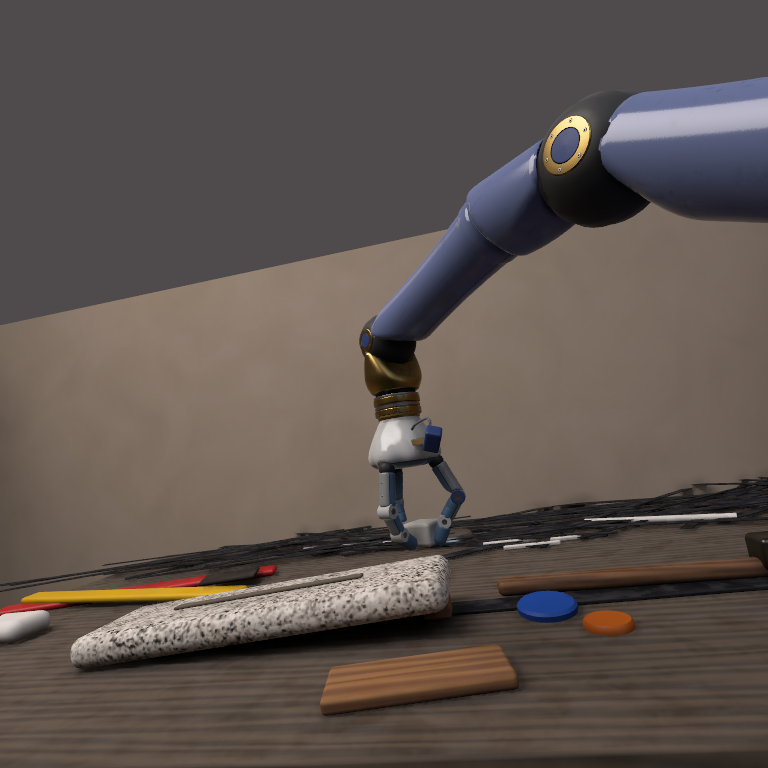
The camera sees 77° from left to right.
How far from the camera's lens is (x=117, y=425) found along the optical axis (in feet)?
7.123

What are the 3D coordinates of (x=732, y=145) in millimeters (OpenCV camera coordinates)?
(192, -132, 264)

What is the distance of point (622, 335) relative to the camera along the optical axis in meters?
1.821

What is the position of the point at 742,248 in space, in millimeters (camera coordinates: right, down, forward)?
(1335, -504, 1782)

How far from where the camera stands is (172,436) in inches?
83.22

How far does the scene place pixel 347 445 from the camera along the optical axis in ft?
6.441

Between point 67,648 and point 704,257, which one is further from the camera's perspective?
point 704,257

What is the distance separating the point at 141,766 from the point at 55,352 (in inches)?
90.57

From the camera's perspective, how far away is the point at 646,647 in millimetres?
579

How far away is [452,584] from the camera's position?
965 millimetres

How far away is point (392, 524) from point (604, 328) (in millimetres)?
1576

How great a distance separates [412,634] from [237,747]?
308 mm

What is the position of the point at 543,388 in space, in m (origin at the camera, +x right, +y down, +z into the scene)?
(0.616, 0.017, 1.849)

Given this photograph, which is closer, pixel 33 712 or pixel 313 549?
pixel 33 712

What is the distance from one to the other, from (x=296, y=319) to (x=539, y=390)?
41.39 inches

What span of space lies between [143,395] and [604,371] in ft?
6.428

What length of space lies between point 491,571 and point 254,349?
1444mm

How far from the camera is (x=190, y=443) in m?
2.093

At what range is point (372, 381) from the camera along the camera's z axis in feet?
1.953

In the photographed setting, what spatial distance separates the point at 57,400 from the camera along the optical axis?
2247mm

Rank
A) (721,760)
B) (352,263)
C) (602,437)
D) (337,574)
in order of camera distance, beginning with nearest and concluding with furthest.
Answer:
(721,760) < (337,574) < (602,437) < (352,263)

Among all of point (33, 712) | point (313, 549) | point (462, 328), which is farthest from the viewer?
point (462, 328)

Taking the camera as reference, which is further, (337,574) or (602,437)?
(602,437)
